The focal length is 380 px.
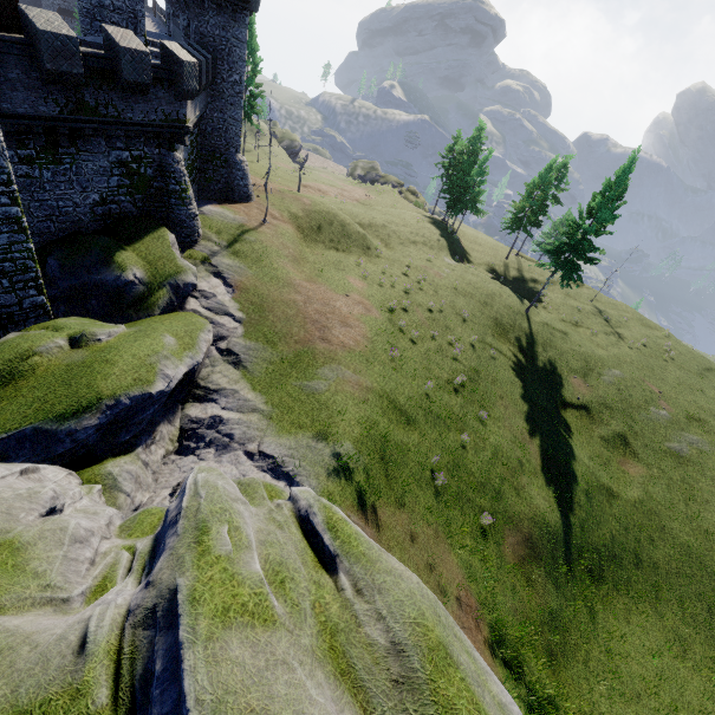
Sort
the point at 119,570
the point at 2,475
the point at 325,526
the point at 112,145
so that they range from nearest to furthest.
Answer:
1. the point at 325,526
2. the point at 119,570
3. the point at 2,475
4. the point at 112,145

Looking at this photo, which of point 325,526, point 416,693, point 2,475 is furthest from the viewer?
point 2,475

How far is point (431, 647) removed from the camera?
3836 mm

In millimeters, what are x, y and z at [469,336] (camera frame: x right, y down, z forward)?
(9165, -1784, 30562)

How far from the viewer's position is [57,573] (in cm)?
604

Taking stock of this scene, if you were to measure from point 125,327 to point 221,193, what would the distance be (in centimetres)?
1813

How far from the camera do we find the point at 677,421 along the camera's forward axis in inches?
1229

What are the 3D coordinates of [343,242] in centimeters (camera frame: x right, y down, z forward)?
(-125, -1052, 3437)

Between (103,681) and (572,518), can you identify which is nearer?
(103,681)

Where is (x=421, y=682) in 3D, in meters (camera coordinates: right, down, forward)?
(0.59, 2.99, 3.53)

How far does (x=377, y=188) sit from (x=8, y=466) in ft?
207

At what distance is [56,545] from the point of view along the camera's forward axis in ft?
21.4

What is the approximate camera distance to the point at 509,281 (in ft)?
153

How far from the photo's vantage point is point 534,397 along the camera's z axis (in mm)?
28883

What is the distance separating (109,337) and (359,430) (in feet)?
36.3

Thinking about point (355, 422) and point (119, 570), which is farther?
point (355, 422)

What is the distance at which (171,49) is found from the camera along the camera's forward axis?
18.9 m

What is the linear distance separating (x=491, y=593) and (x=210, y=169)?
3376cm

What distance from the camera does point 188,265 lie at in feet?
70.1

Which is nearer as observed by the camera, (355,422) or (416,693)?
(416,693)

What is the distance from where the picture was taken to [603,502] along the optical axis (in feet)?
80.1

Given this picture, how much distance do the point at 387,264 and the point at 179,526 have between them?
31781 mm

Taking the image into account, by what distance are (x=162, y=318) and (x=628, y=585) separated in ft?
97.3
